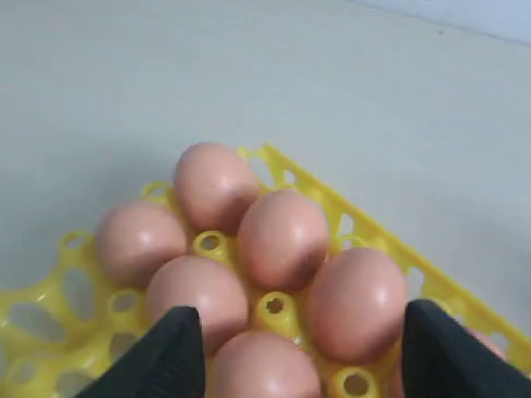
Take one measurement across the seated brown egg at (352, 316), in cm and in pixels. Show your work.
Physical span ≈ 4.7 cm
Edges: (343, 363), (367, 248)
Span in the image = √((367 - 343)² + (363 - 248)²) = 117 px
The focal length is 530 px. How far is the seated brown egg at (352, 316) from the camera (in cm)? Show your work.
Distance from the camera = focal length · physical span / span in the image = 530 · 4.7 / 117 = 21.3 cm
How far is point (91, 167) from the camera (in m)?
0.364
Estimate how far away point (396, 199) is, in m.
0.333
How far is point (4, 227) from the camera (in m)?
0.334
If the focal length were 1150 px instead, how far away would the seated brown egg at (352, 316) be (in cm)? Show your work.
Distance from the camera = focal length · physical span / span in the image = 1150 · 4.7 / 117 = 46.2 cm
